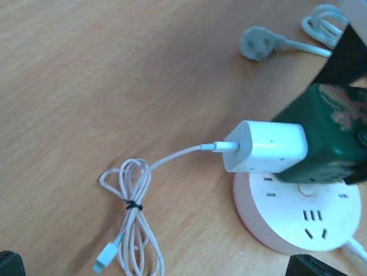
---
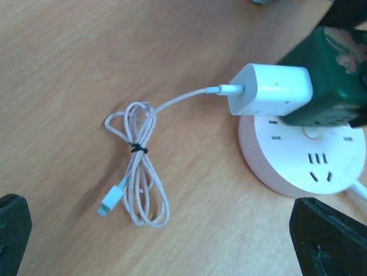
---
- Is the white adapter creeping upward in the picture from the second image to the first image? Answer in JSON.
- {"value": "no"}
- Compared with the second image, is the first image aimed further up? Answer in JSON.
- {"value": "yes"}
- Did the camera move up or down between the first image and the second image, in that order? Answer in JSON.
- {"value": "down"}
